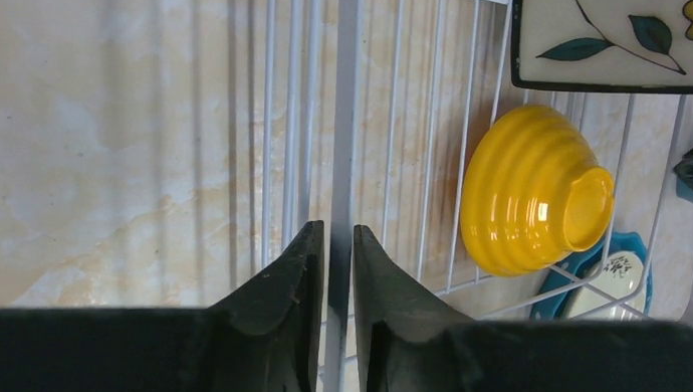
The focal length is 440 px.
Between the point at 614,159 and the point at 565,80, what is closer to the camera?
the point at 565,80

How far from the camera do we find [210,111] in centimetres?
21.0

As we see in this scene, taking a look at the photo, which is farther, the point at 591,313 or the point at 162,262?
the point at 591,313

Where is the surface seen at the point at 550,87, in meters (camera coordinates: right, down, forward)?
(0.126, -0.067, 0.267)

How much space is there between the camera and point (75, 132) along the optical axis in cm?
18.1

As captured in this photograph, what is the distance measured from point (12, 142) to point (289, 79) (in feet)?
0.418

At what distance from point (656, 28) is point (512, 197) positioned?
117mm

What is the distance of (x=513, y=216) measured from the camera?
0.273 meters

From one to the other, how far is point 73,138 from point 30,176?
23 millimetres

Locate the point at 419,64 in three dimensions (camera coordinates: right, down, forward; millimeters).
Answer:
(46, -84, 275)

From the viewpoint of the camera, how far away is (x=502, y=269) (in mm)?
300

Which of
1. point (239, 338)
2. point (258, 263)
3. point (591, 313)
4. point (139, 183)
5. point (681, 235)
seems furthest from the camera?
point (681, 235)

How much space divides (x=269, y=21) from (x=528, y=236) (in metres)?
0.200

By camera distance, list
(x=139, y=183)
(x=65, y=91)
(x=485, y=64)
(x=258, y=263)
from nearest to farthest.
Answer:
(x=65, y=91) → (x=139, y=183) → (x=258, y=263) → (x=485, y=64)

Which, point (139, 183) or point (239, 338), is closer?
point (239, 338)

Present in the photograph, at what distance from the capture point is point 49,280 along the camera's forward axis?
18.8 cm

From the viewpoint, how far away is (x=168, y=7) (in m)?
0.190

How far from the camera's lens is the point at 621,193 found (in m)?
0.454

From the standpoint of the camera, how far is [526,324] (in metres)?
0.034

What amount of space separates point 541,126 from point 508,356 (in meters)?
0.282

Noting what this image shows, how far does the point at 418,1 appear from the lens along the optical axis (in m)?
0.264

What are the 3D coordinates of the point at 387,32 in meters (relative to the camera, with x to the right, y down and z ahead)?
(0.024, -0.098, 0.257)

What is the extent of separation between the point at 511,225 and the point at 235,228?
169 mm
